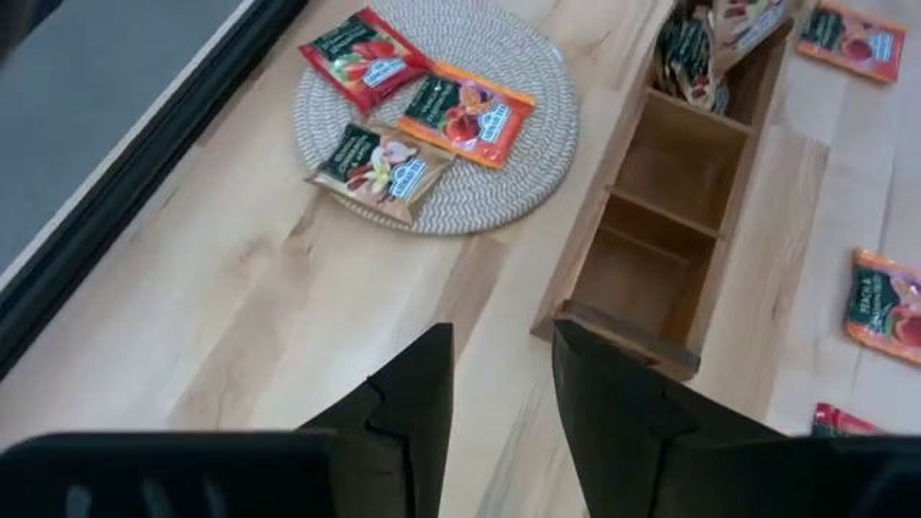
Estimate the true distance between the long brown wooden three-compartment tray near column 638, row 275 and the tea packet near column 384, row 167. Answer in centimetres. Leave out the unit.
17.3

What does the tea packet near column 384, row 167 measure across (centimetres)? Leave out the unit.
6.9

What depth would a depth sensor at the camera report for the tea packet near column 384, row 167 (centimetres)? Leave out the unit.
29.8

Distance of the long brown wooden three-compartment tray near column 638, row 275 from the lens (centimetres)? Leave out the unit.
28.9

